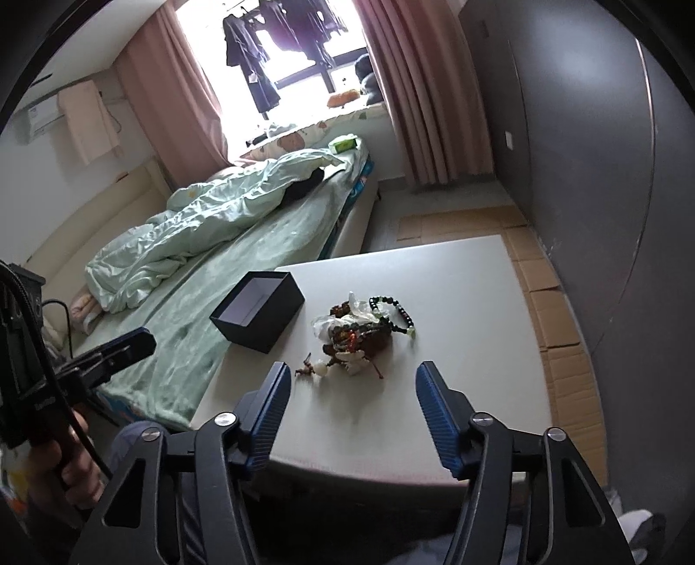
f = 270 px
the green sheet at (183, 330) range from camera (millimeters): 497
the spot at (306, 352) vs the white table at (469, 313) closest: white table at (469, 313)
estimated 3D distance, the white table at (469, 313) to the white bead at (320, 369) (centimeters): 18.9
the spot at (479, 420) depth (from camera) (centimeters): 7.1
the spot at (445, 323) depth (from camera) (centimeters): 30.6
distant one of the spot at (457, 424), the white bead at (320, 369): white bead at (320, 369)
